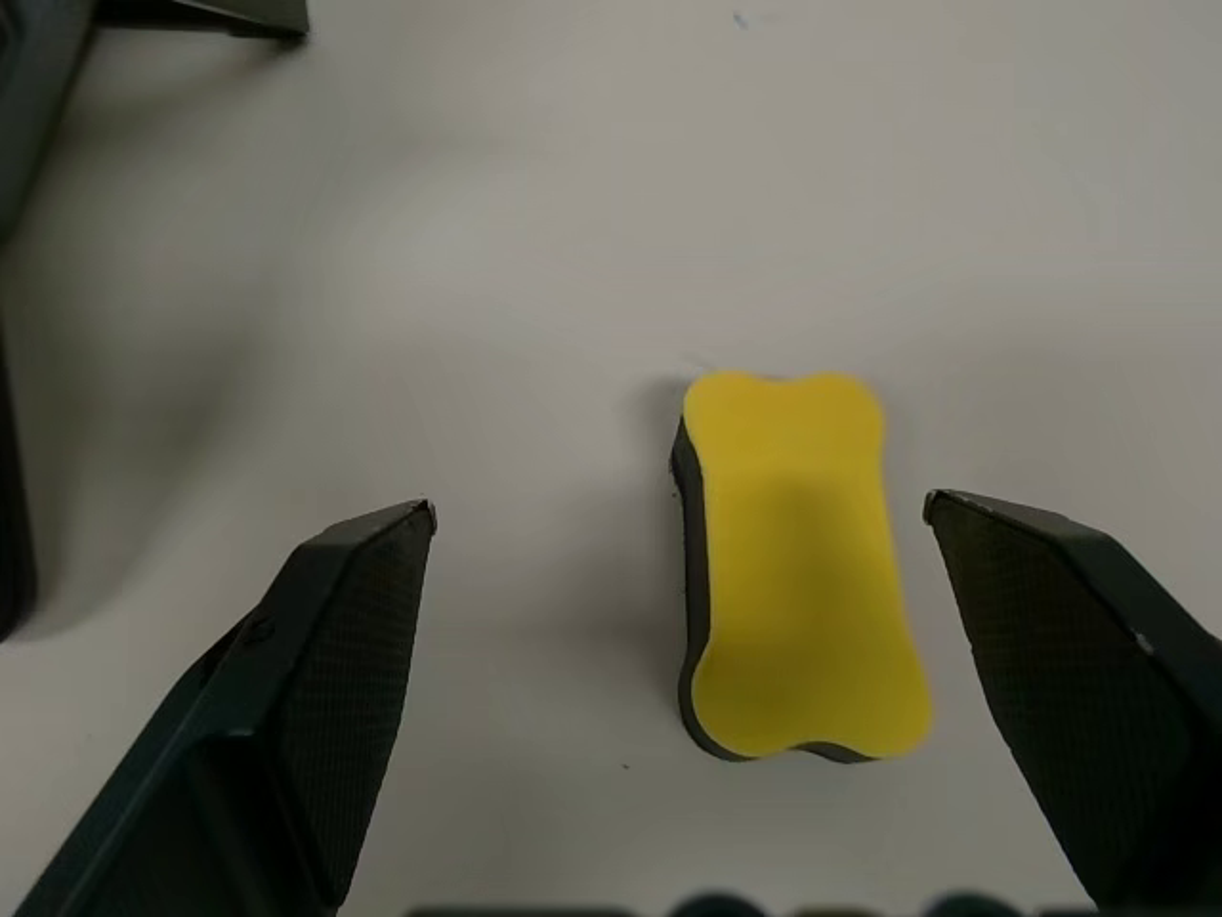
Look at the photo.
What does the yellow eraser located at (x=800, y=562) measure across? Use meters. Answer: About 0.038 meters, judging by the image.
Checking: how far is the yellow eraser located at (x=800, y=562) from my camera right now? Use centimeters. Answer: 13.4 centimeters from the camera.
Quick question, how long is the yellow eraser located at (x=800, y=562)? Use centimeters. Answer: Looks like 6.9 centimeters.
